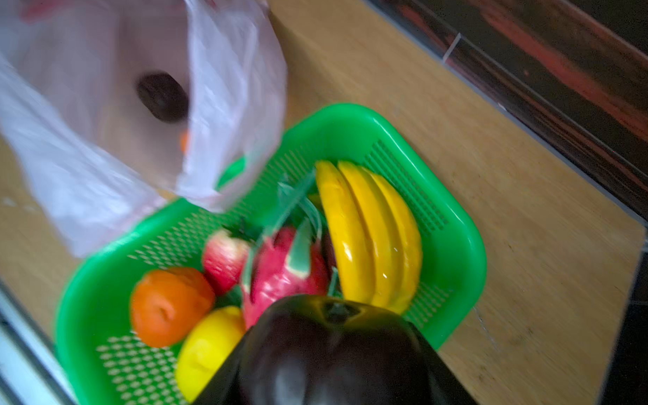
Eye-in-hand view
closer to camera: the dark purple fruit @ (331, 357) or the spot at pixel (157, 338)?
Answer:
dark purple fruit @ (331, 357)
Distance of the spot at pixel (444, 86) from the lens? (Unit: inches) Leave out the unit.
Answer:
17.7
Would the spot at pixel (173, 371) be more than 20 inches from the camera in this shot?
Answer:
Nope.
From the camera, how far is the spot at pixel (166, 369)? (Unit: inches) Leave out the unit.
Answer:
9.7
